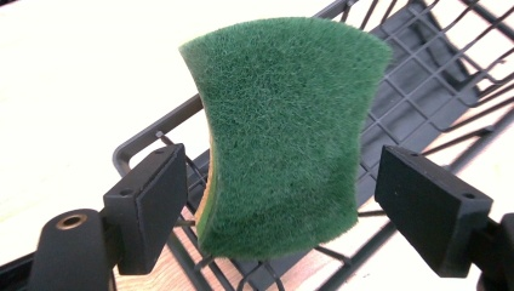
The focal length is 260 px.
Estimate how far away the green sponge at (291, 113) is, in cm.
10.5
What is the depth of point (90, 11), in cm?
24.7
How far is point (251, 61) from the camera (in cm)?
8.8
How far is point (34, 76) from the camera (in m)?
0.227
